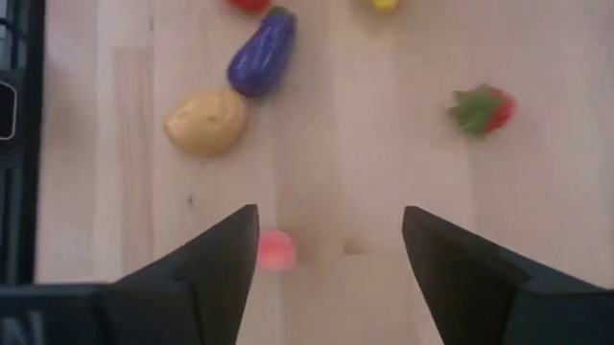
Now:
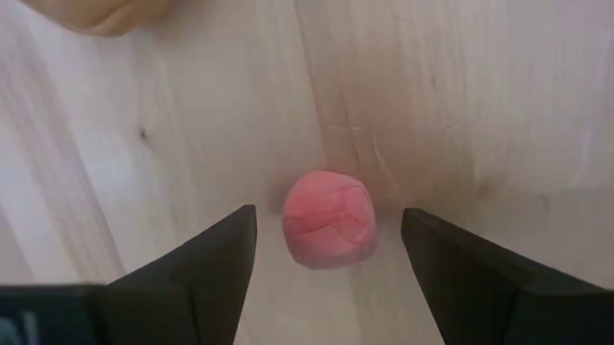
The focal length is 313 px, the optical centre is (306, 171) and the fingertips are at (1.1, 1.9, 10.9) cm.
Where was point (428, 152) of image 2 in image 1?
[325, 223]
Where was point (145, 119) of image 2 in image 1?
[193, 194]
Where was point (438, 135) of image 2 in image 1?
[330, 217]
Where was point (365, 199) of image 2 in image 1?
[291, 244]
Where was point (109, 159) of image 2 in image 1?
[169, 209]
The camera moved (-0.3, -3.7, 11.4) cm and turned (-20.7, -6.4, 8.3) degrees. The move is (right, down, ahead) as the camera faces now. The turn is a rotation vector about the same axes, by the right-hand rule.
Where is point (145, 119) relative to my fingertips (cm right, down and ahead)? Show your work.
Same point in image 1: (193, 194)
Lens distortion: small
With the camera's turn undone = (193, 194) rotated by (20.7, 6.4, -8.3) degrees = (225, 94)
Disparity in x = 225 - 145 = 80 px
Pixels from centre = 225 - 306 = -81 px
Depth = (focal length * move right - pixels from centre * move ahead) / disparity = (313 * (-0.3) - (-81) * 11.4) / 80 = (-93.9 - (-923.4)) / 80 = 829.5 / 80 = 10.4 cm
Right of the camera = (x - centre x) * depth / focal length = (145 - 306) * 10.4 / 313 = -5.3 cm
Down from the camera = (y - centre y) * depth / focal length = (119 - 171) * 10.4 / 313 = -1.7 cm
From the fingertips = (right, down, depth) - fingertips = (-5.3, -1.7, 10.4) - (1.1, 1.9, 10.9) = (-6.4, -3.6, -0.5) cm
Would the fingertips close on that exact spot? no
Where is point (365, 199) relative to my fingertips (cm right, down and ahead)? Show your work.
Same point in image 1: (291, 244)
Lens distortion: small
With the camera's turn undone = (291, 244) rotated by (20.7, 6.4, -8.3) degrees = (329, 129)
Disparity in y = 129 - 199 = -70 px
Pixels from centre = 129 - 171 = -42 px
Depth = (focal length * move down - pixels from centre * move ahead) / disparity = (313 * (-3.7) - (-42) * 11.4) / (-70) = (-1158.1 - (-478.8)) / (-70) = -679.3 / (-70) = 9.7 cm
Right of the camera = (x - centre x) * depth / focal length = (365 - 306) * 9.7 / 313 = 1.8 cm
Down from the camera = (y - centre y) * depth / focal length = (199 - 171) * 9.7 / 313 = 0.9 cm
From the fingertips = (right, down, depth) - fingertips = (1.8, 0.9, 9.7) - (1.1, 1.9, 10.9) = (0.7, -1.0, -1.2) cm
Would the fingertips close on that exact spot? maybe
